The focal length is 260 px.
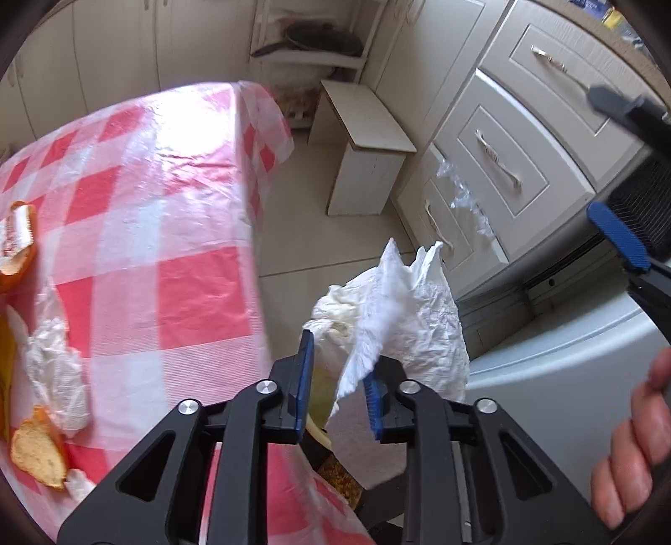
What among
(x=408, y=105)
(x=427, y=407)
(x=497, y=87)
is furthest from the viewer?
(x=408, y=105)

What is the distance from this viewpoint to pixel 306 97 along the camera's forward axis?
76.3 centimetres

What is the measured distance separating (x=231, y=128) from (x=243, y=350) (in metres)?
0.200

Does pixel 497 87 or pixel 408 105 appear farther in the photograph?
pixel 408 105

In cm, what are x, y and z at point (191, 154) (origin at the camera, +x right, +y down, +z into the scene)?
(-12.2, -10.0, 18.0)

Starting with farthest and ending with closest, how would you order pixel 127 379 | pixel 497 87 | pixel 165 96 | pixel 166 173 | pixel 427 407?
pixel 497 87 > pixel 165 96 > pixel 166 173 > pixel 127 379 > pixel 427 407

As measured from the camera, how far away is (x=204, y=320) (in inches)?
5.04

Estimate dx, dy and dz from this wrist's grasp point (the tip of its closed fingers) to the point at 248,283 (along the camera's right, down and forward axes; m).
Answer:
(-0.050, -0.028, 0.015)

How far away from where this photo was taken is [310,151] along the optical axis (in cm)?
84.1

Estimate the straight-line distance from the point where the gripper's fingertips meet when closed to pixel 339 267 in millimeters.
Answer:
535

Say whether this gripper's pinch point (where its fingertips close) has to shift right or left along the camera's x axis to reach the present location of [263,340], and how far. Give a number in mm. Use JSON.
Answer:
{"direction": "left", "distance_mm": 38}

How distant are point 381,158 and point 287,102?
0.460 m

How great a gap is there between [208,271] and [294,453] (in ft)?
0.376

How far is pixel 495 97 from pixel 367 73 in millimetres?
533

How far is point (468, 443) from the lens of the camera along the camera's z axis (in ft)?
0.190

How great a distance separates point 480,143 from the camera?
1.307 feet

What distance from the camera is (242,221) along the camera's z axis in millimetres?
163

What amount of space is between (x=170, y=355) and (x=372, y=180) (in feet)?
2.042

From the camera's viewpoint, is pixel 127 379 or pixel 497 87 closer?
pixel 127 379

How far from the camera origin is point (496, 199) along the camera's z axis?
0.400m

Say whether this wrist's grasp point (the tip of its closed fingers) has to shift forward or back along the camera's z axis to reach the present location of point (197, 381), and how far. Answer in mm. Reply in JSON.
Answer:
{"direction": "back", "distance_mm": 18}

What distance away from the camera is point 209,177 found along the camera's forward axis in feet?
0.566

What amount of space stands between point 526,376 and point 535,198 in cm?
28.2

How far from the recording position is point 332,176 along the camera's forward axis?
2.638ft

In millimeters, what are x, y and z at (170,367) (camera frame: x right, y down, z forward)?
(-87, 51, 111)

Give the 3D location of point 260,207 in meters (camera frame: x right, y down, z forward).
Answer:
(-0.130, -0.114, 0.432)
